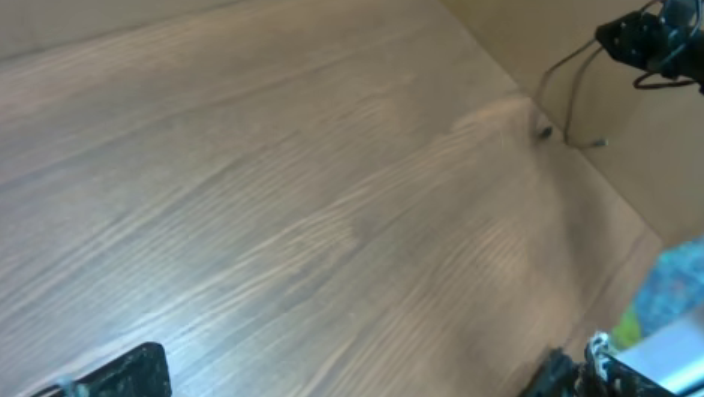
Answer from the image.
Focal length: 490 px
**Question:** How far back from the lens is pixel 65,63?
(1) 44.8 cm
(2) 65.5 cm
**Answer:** 2

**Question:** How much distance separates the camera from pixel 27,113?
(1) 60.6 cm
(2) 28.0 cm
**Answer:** 1

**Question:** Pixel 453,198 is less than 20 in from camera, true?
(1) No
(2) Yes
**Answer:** 1

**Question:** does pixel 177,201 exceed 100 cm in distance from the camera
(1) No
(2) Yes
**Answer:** 1

